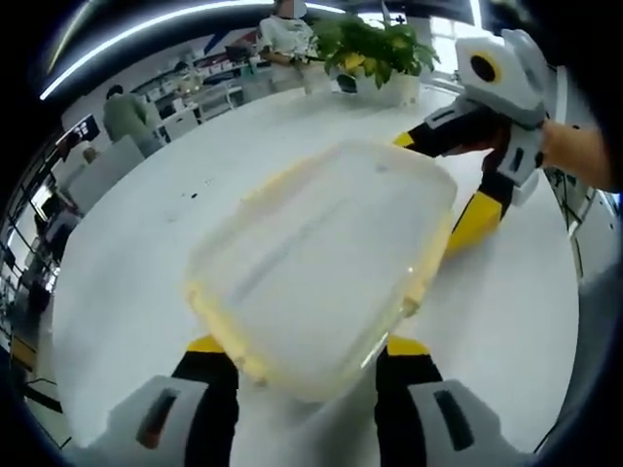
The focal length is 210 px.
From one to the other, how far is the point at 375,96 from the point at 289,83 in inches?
37.73

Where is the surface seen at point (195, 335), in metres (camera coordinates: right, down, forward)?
(-0.098, 0.081, 0.145)

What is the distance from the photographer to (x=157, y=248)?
0.22 metres

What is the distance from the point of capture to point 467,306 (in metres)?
0.13

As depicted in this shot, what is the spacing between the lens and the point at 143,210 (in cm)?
30.0

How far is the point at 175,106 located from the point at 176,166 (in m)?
4.72

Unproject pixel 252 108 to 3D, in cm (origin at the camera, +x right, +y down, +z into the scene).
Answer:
(-22.3, -53.2, 67.6)

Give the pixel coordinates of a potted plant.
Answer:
(375, 53)

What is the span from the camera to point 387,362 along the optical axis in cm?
7.4

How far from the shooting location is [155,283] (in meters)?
0.19

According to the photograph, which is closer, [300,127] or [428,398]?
[428,398]

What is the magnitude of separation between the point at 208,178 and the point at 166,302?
227mm

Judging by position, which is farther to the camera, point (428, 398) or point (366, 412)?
point (366, 412)

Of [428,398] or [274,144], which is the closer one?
[428,398]

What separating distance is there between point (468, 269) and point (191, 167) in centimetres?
49.3

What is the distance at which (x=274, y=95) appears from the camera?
0.83m

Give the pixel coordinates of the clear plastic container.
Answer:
(321, 263)

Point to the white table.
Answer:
[117,253]

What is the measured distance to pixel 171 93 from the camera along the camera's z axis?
9.453ft

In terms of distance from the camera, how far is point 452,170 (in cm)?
24.5
